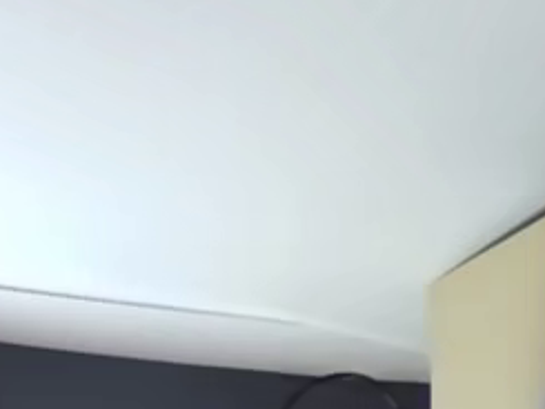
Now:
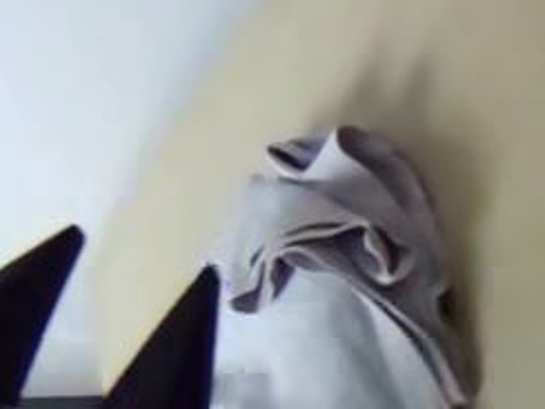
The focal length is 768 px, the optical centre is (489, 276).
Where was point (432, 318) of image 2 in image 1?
out of view
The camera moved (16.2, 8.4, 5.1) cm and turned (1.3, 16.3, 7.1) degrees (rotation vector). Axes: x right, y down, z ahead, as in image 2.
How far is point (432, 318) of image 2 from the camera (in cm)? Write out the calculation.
In image 1: out of view, so can't triangulate
Depth: about 34.1 cm
